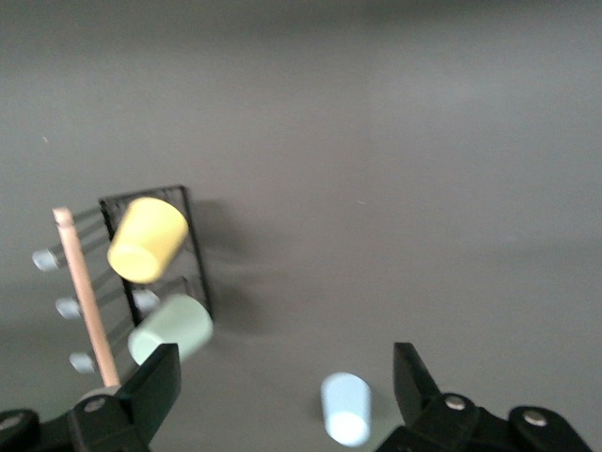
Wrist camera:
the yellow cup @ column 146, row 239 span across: 7.5 centimetres
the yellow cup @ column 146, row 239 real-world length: 10.6 centimetres
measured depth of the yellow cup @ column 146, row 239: 42.5 centimetres
